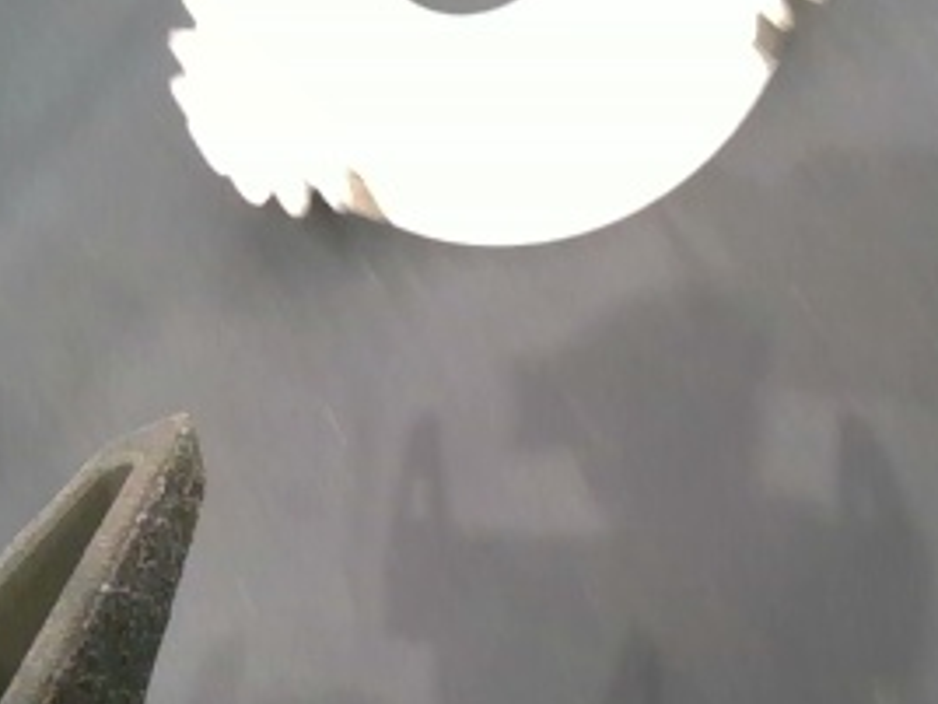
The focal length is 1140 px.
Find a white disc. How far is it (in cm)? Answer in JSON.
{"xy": [484, 82], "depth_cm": 26.9}
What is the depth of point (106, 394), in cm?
29.9
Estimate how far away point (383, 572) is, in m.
0.295
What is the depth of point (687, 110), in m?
0.264
